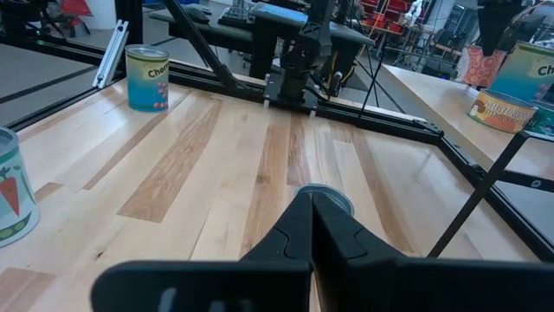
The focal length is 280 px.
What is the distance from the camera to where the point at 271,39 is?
95.1 cm

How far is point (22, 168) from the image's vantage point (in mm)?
234

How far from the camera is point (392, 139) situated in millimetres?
639

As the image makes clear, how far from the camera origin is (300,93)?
2.084ft

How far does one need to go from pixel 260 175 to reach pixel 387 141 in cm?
34.0

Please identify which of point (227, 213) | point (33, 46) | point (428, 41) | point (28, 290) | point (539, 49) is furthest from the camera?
point (428, 41)

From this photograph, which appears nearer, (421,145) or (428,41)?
(421,145)

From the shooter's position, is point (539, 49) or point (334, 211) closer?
point (334, 211)

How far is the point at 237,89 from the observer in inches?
24.98

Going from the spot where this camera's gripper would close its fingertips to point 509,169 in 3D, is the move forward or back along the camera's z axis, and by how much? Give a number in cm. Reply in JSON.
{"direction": "forward", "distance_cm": 13.0}

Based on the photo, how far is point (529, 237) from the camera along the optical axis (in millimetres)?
405

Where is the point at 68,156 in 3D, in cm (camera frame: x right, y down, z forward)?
(-26.8, -0.2, 35.1)

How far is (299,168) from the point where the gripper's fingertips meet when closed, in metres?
0.337

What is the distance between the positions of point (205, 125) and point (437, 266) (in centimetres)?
49.5

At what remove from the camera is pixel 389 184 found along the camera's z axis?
46.4 cm

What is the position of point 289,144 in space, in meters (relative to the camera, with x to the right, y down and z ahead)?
(0.013, -0.024, 0.508)

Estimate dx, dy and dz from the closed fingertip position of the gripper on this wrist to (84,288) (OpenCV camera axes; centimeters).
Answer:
(-16.9, 8.6, 11.4)

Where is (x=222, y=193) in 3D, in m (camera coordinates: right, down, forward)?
(-0.075, 0.045, 0.356)

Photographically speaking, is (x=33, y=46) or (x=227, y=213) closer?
(x=227, y=213)

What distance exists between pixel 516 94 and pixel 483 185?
0.256m

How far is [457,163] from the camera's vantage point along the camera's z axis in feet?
1.917

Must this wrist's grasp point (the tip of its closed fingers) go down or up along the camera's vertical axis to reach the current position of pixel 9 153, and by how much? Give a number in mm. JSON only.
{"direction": "up", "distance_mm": 22}

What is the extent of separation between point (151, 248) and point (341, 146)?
385 millimetres

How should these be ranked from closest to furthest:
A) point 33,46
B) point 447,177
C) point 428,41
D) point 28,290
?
1. point 28,290
2. point 447,177
3. point 33,46
4. point 428,41

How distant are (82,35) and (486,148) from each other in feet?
11.941

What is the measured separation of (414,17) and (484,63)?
4.365 meters

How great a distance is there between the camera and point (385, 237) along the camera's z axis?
351 mm
